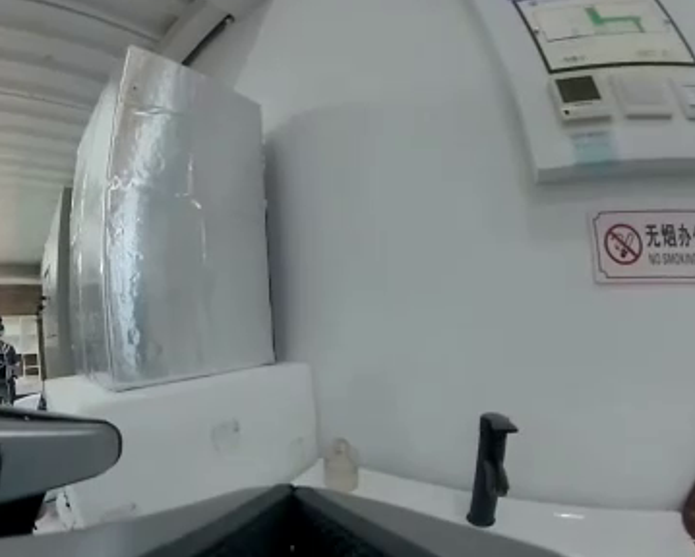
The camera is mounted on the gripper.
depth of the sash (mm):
No sash in view
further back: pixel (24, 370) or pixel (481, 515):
pixel (24, 370)
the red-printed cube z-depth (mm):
Not found
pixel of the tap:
(492, 465)
